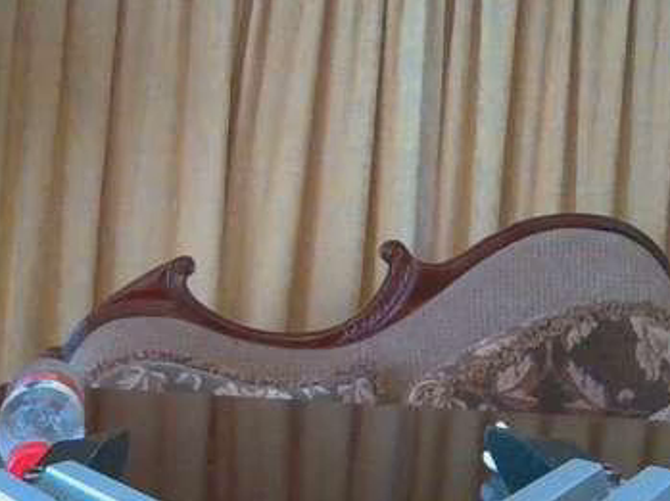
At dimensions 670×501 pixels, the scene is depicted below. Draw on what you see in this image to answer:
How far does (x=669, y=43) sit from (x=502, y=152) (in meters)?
0.685

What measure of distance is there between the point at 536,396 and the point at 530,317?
263 mm

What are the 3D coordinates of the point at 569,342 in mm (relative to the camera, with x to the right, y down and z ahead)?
(544, 216, 1807)

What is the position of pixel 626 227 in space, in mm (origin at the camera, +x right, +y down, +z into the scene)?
(771, -61, 2074)

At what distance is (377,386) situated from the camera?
1.840 m

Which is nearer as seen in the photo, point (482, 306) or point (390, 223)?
point (482, 306)

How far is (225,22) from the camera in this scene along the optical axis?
2.450 metres

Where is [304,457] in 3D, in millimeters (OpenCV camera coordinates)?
(-25, 167, 604)

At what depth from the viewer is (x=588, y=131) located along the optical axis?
2659mm

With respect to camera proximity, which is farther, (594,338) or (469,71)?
(469,71)

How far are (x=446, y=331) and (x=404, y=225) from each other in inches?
23.73

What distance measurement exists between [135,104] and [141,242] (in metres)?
0.452

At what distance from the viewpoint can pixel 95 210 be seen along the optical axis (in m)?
2.413

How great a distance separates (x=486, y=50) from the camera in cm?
258.5

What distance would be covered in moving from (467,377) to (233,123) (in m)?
1.180

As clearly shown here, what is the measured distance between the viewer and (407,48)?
8.264ft

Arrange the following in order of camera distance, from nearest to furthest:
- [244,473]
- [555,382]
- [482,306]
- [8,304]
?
[244,473] < [555,382] < [482,306] < [8,304]

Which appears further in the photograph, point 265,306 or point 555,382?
point 265,306

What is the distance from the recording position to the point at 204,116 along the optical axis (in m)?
2.450

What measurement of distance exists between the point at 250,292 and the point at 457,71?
1.016 metres

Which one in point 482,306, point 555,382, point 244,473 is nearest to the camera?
point 244,473

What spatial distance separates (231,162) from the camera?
247.7 cm

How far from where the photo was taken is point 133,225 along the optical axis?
2452mm
